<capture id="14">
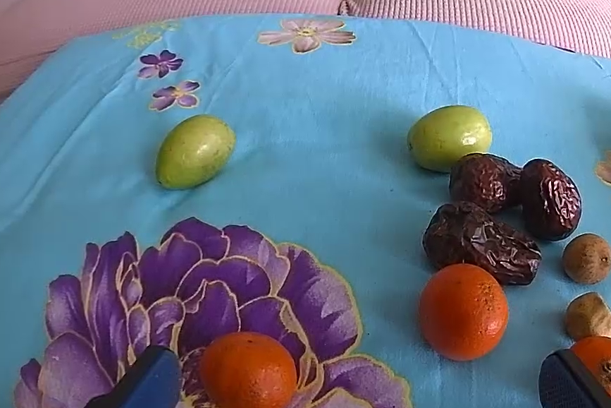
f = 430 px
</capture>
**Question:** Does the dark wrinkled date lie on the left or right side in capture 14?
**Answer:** Right

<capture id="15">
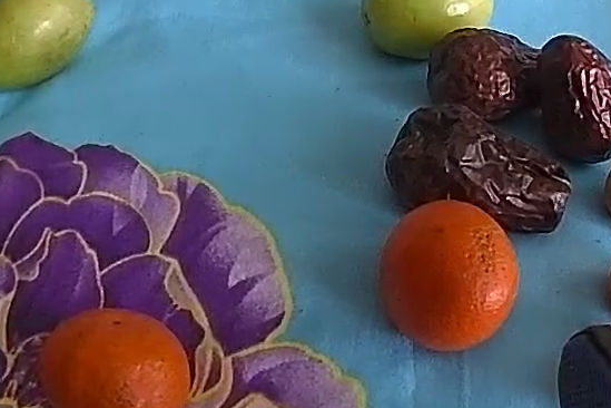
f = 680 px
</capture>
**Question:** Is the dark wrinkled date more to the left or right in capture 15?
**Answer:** Right

